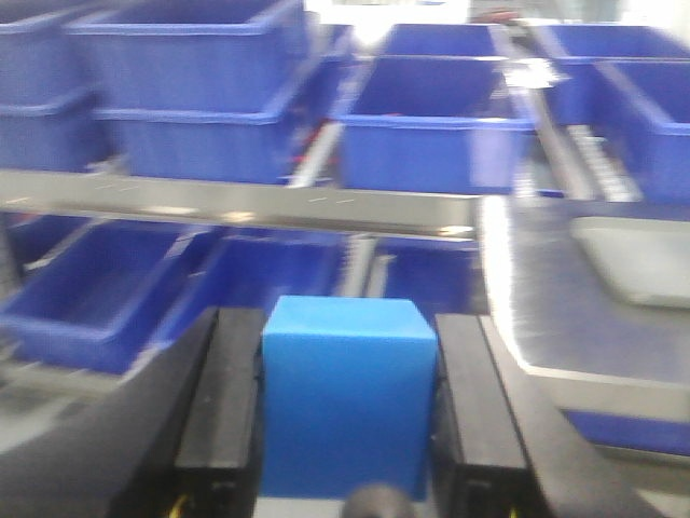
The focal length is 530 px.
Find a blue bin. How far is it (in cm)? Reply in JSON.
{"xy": [437, 124], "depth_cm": 94.1}
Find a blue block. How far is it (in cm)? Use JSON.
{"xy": [350, 362], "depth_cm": 10.3}
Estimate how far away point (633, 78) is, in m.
1.258
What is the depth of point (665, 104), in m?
1.270
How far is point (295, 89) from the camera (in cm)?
111.6
